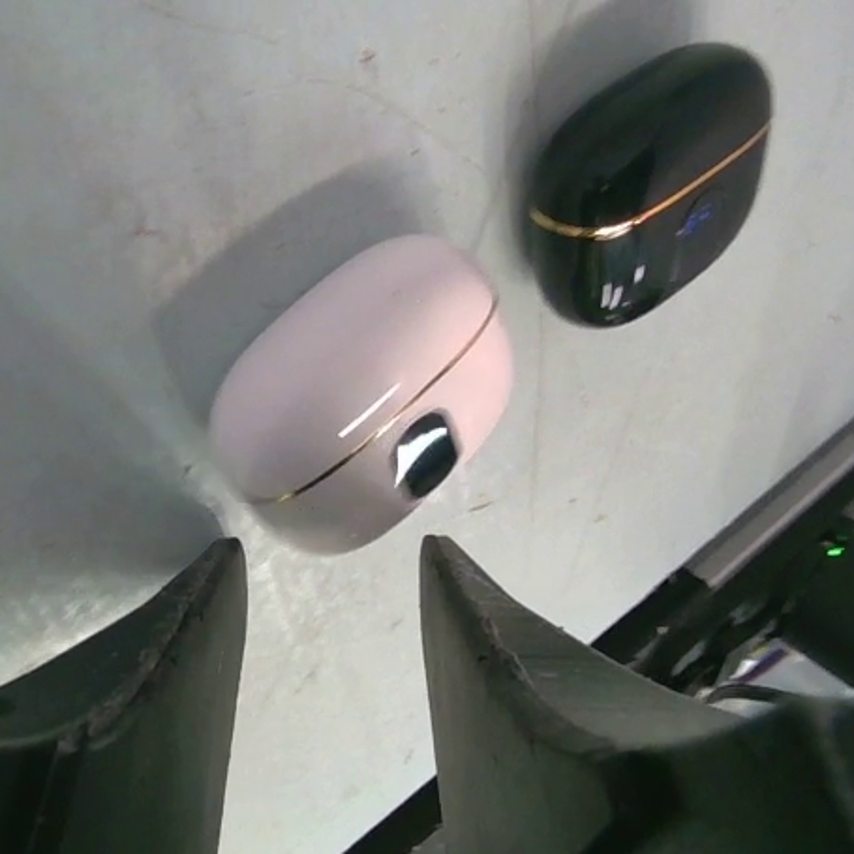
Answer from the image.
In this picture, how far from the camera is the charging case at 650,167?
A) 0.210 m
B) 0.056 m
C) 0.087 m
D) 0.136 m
D)
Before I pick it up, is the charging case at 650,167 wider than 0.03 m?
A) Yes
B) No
A)
